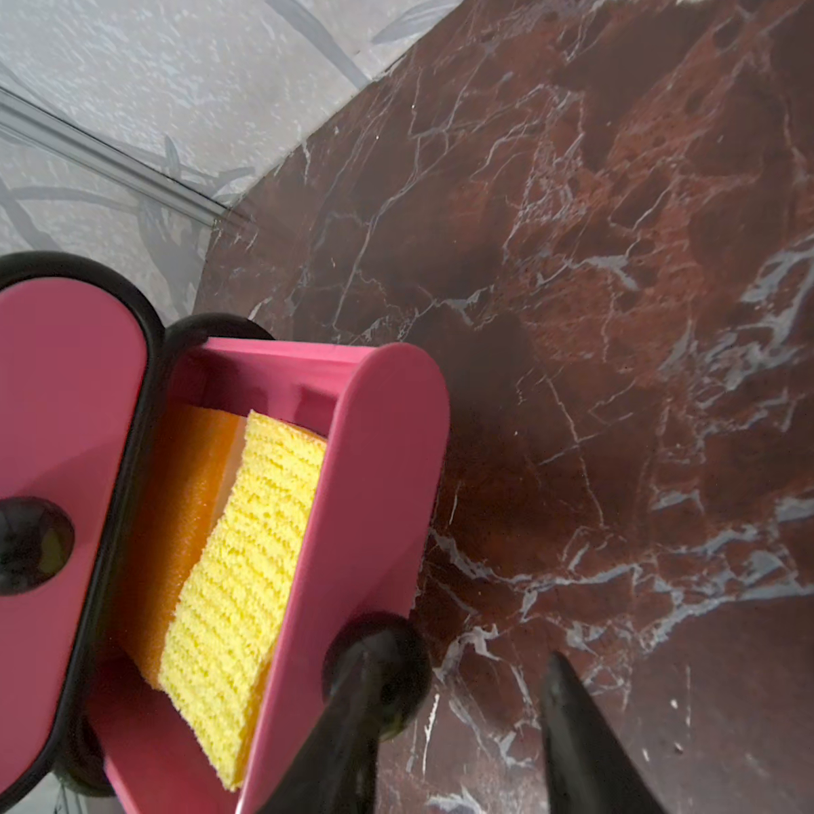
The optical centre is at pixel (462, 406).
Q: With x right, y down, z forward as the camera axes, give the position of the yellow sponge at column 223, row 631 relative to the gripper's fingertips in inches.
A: -3.4, 1.0, 2.9
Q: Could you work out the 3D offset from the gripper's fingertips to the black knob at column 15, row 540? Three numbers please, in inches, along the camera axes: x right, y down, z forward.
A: -5.7, -0.4, 2.1
